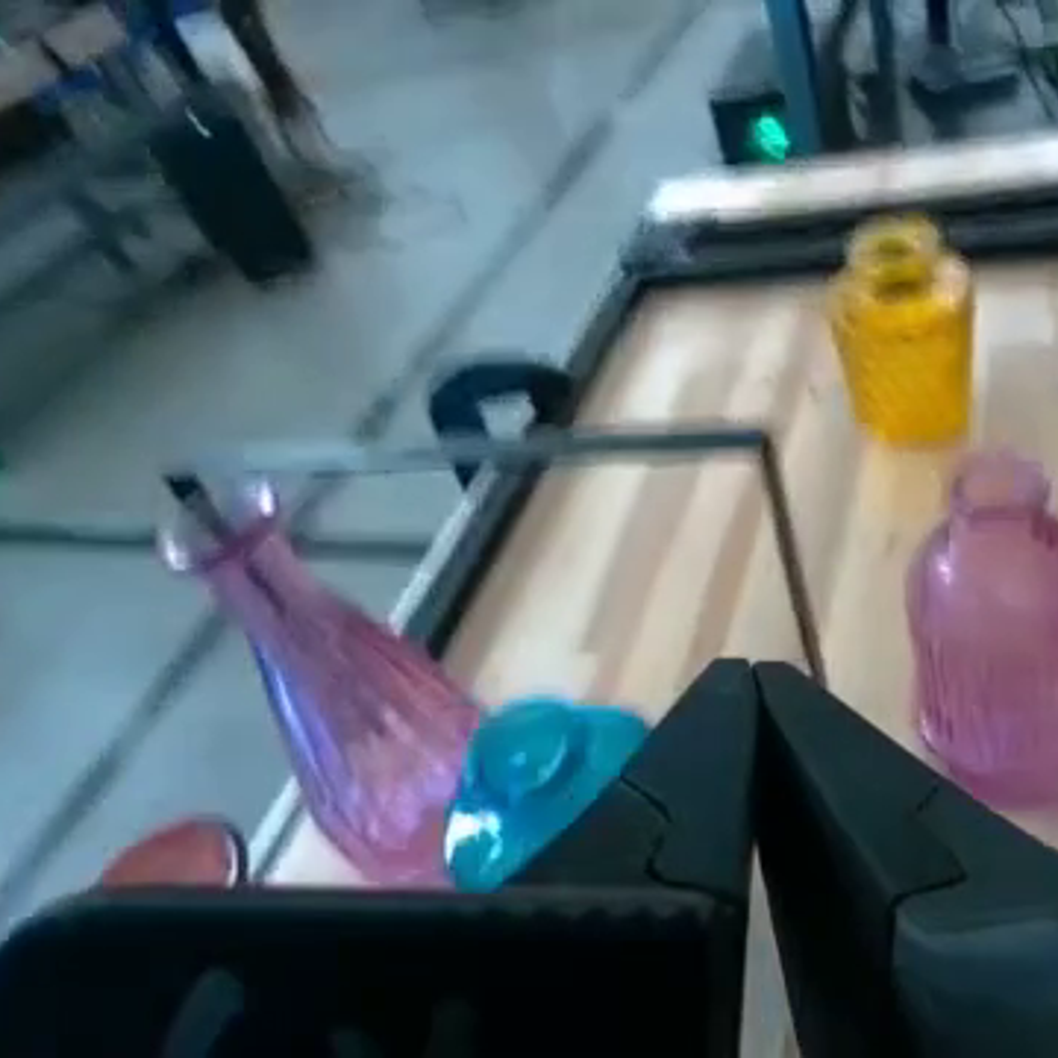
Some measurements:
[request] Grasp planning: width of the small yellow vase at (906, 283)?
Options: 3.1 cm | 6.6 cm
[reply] 6.6 cm
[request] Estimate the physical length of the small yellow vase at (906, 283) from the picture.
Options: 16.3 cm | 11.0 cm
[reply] 11.0 cm
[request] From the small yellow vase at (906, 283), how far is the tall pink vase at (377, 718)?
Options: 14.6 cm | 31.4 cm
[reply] 31.4 cm
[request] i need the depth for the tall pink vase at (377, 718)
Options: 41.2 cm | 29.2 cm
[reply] 29.2 cm
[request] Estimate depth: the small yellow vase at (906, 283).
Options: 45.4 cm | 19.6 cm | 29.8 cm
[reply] 45.4 cm
